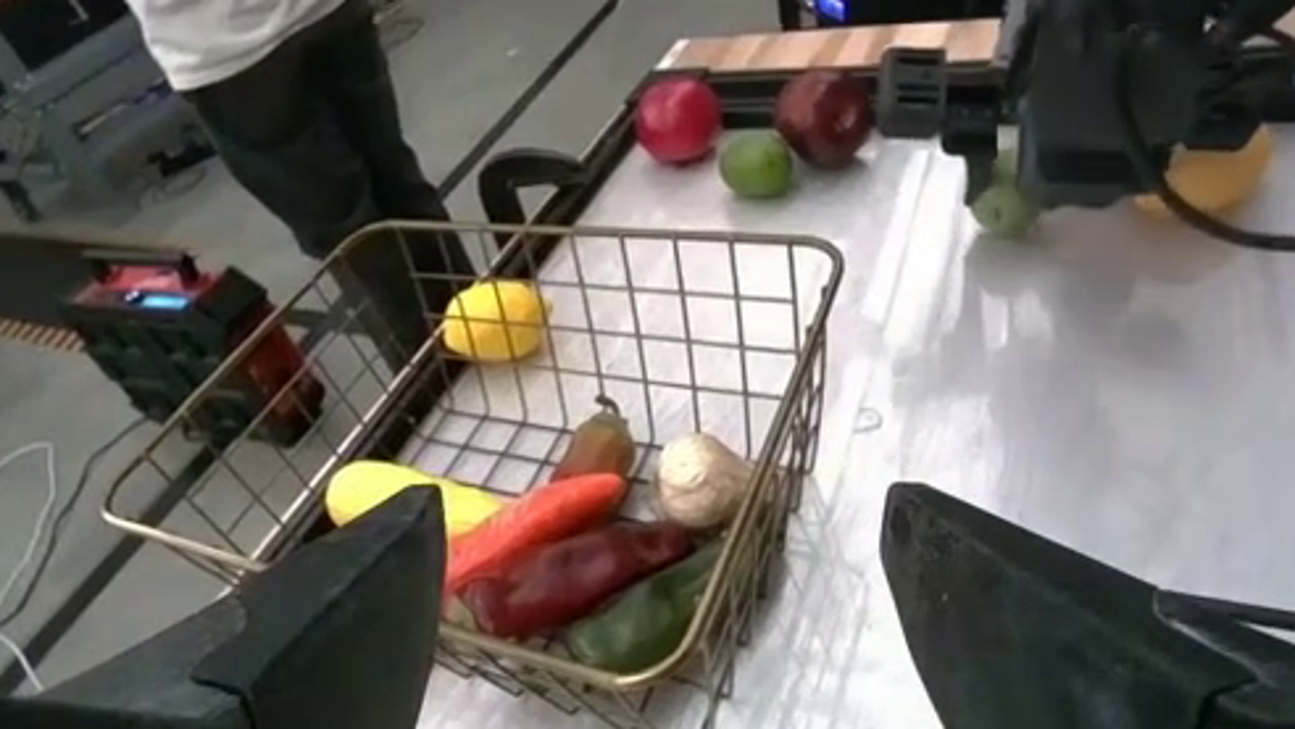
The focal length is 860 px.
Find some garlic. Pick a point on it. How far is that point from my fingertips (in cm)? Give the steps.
Where the fingertips would meet: at (663, 528), depth: about 11.0 cm
Garlic: at (701, 477), depth: about 40.4 cm
Forward = object depth - fingertip depth = 40.4 - 11.0 = 29.4 cm
Right of the fingertips: about 4.5 cm
Down from the fingertips: about 2.8 cm
Total distance = sqrt(forward^2 + right^2 + down^2) = sqrt(29.4^2 + 4.5^2 + 2.8^2) = 29.9 cm
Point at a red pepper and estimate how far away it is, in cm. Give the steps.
Location: (580, 569)
Edges: (563, 541), (596, 607)
Apparent size = sqrt((596 - 563)^2 + (607 - 541)^2) = 74 px
Real size: about 3.1 cm
Distance from the camera = focal length * real size / apparent size = 860 * 3.1 / 74 = 36.0 cm
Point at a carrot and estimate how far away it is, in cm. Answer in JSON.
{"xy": [556, 511], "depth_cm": 39.0}
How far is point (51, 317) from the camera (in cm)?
279.8
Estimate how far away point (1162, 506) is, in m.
0.375
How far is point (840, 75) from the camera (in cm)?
62.3
